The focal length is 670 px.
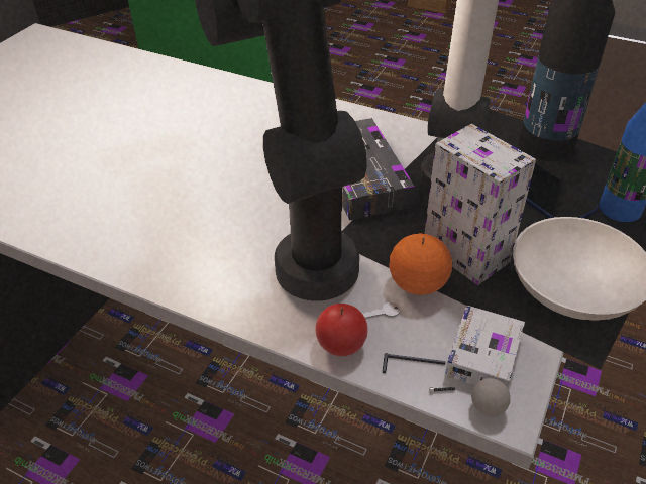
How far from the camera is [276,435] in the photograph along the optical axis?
1660 mm

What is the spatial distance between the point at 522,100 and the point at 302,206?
2214mm

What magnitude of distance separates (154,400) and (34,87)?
855mm

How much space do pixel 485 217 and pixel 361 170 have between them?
165mm

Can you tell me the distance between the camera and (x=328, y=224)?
0.803 metres

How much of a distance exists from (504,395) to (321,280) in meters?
0.259

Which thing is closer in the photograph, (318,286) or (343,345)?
(343,345)

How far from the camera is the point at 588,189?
1.018 meters

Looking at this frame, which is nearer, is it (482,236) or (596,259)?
(482,236)

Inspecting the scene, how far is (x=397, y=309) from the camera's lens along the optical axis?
846 millimetres

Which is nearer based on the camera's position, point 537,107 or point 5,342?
point 537,107

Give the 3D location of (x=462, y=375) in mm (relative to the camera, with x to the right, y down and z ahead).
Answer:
(158, 152, 762)

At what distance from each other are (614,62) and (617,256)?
1.510 metres

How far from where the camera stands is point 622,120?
2.264m

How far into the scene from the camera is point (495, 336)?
78.1 cm

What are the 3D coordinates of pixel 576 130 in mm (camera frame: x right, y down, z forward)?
(393, -173, 1040)

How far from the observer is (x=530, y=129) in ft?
3.464

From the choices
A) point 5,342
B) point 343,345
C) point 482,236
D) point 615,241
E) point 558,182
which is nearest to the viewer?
point 343,345

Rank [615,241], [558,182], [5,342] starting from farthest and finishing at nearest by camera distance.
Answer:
[5,342] → [558,182] → [615,241]

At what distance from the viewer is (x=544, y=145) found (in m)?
1.053

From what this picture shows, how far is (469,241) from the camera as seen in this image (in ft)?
2.782

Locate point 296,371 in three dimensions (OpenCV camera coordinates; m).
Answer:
(-0.032, 0.156, 0.809)

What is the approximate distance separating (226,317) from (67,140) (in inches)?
19.57
